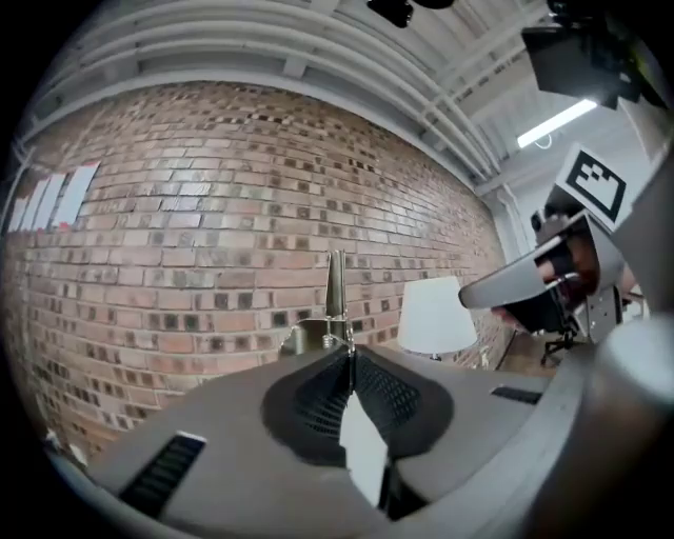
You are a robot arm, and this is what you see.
Along the viewing direction, how far away is the point at <408, 203>? Report lengths in cm. Reply in plain English.
=> The distance between the lens and the point at <408, 203> is 86 cm.
Of the point at <470, 235> and the point at <314, 211>, which sits deeper in the scene? Reply in plain English.
=> Comparing how far the point at <470, 235> and the point at <314, 211> are from the camera, the farther is the point at <470, 235>.
What distance separates the point at <222, 267> from the camera? Report lengths in cm. Reply in plain English.
=> The camera sees the point at <222, 267> at a depth of 39 cm.
Between the point at <360, 178> and the point at <420, 300>, which is nearer the lens? Reply in plain English.
=> Looking at the point at <420, 300> and the point at <360, 178>, the camera sits closer to the point at <420, 300>.
Tell me if the point at <365, 207> is nearer to the camera than 28 cm.
=> no
